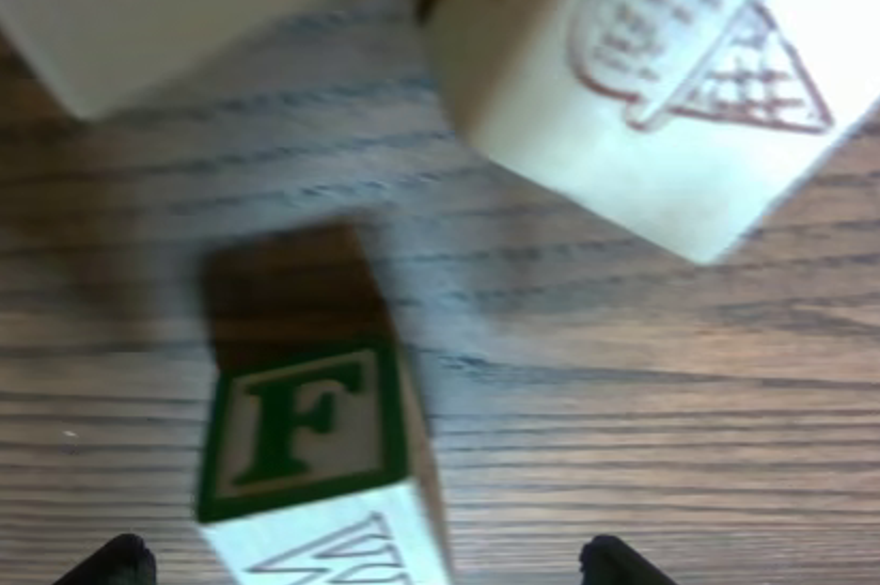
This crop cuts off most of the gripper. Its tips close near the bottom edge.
how far is the whitish ice-cream block at (663, 69) away from the gripper tips
Measure in centimetres. Roughly 7.3cm.
